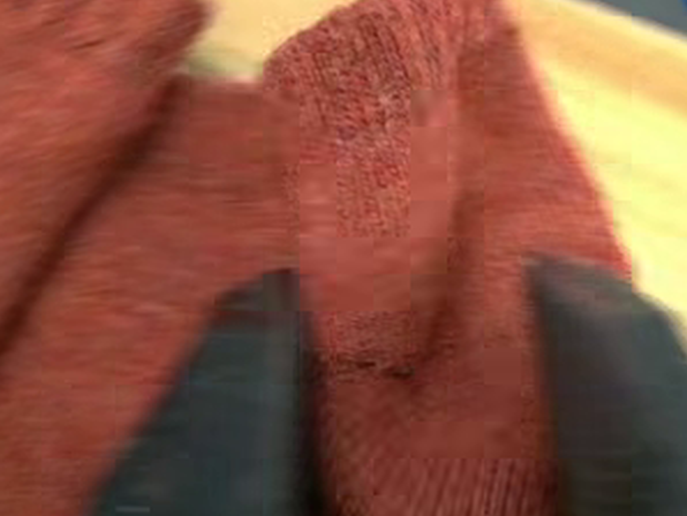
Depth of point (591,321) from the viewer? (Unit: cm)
Somewhere near 8.2 cm.

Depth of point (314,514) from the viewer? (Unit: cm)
Somewhere near 8.6 cm.

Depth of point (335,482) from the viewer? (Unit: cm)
Somewhere near 8.6 cm.

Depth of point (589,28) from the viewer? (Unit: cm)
Somewhere near 12.8 cm.

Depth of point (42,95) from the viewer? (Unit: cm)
Somewhere near 9.8 cm.

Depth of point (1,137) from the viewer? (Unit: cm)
Somewhere near 9.6 cm.

